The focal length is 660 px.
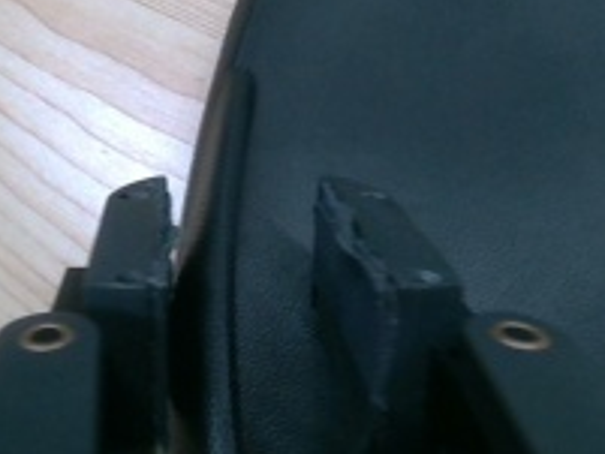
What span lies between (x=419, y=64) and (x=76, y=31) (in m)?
0.093

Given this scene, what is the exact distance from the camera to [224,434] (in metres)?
0.076

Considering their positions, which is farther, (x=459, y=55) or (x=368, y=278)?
(x=459, y=55)

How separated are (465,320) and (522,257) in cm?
5.9

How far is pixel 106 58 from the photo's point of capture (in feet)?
0.560

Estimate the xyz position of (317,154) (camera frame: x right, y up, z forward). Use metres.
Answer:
(0.003, 0.015, 0.141)

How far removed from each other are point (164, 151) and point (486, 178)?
0.074 metres

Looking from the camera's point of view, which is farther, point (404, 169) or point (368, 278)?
point (404, 169)

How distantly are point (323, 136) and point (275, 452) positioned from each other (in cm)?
7.3

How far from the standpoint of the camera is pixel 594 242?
0.135m

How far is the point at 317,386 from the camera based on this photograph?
0.328 ft

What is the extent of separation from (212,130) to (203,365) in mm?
60

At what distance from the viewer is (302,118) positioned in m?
0.146

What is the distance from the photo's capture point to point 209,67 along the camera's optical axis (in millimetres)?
167

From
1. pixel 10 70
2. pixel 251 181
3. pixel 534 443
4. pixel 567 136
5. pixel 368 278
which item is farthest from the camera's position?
pixel 10 70

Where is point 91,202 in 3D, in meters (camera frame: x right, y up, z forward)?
(-0.051, 0.006, 0.154)

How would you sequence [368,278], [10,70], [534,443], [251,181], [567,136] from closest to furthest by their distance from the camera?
[534,443] → [368,278] → [251,181] → [567,136] → [10,70]

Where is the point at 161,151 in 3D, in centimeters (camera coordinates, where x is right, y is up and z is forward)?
(-3.5, 1.9, 15.9)

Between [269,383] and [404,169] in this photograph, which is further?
[404,169]

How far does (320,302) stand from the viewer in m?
0.105

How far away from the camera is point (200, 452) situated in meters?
0.077

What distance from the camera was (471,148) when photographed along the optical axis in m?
0.149

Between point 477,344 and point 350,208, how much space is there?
28 millimetres
